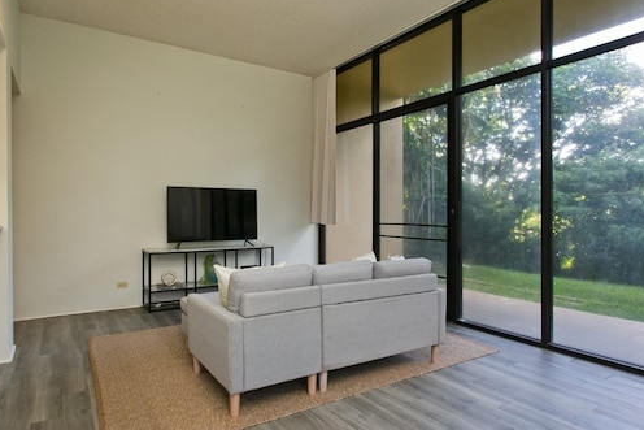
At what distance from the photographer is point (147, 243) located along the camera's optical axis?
4.82 m

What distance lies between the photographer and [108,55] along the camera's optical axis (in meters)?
4.60

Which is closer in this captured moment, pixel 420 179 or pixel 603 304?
pixel 603 304

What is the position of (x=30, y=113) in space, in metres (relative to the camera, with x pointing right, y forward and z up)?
(-3.21, 4.15, 1.11)

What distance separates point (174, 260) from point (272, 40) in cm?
305

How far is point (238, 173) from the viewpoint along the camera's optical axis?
5593 mm

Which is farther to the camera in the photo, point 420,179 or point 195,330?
point 420,179

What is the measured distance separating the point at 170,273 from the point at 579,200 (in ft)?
14.5

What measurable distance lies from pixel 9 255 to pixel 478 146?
4.33 meters

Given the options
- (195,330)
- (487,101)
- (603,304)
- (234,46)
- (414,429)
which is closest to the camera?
(414,429)

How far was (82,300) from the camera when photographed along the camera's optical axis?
14.5 ft

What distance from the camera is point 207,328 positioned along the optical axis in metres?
2.50

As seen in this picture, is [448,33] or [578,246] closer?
[578,246]

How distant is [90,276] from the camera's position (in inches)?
176

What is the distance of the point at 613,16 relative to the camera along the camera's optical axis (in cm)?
318

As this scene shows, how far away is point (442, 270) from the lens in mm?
4453

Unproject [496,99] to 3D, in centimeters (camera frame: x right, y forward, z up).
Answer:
(166, 394, 111)

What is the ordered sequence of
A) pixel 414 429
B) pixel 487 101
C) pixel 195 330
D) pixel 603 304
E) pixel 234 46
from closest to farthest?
pixel 414 429
pixel 195 330
pixel 603 304
pixel 487 101
pixel 234 46

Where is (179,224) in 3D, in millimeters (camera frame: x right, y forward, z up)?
(-1808, 4899, -116)

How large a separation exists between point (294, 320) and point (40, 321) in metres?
3.31

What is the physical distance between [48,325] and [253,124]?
3.59m

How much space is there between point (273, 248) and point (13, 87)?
353cm

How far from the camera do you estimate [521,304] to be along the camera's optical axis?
3.79 meters
